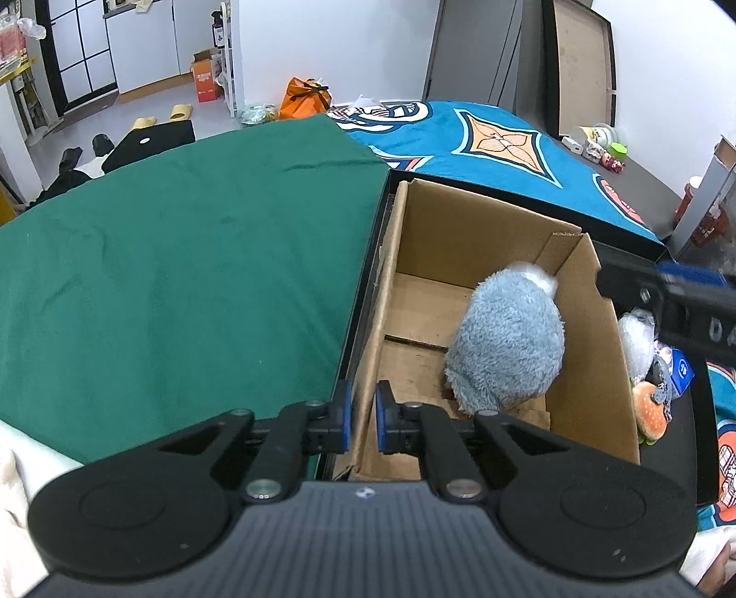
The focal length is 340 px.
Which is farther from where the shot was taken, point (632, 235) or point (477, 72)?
point (477, 72)

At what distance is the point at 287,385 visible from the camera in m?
0.248

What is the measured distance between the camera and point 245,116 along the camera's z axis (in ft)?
3.715

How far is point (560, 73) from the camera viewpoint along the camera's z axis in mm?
563

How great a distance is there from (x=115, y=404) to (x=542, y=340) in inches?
12.58

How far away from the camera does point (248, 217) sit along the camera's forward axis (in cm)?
35.8

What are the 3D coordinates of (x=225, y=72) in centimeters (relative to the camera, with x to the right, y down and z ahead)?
(-67.9, -115.0, 129.2)

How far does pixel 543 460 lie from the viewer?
0.063 meters

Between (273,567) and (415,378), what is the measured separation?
210mm

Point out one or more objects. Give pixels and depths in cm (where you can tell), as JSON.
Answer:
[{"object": "green cloth", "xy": [183, 275], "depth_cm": 30.5}, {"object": "fluffy grey-blue plush", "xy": [506, 344], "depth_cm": 18.7}, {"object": "burger toy", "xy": [649, 411], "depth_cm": 20.9}, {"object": "open cardboard box", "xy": [584, 350], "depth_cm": 20.1}, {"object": "clear plastic bag", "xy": [636, 336]}, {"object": "small blue packet", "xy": [681, 375]}]

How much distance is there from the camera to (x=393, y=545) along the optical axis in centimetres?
4.5

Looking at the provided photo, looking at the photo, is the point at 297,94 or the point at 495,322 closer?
the point at 495,322

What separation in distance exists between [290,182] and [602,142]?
0.770 metres

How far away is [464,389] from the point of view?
0.204 m

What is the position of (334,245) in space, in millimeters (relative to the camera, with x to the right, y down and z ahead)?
(-30, -61, 339)

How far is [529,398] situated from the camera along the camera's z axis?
0.619ft

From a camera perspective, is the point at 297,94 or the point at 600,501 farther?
the point at 297,94

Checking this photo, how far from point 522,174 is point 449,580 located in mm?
536
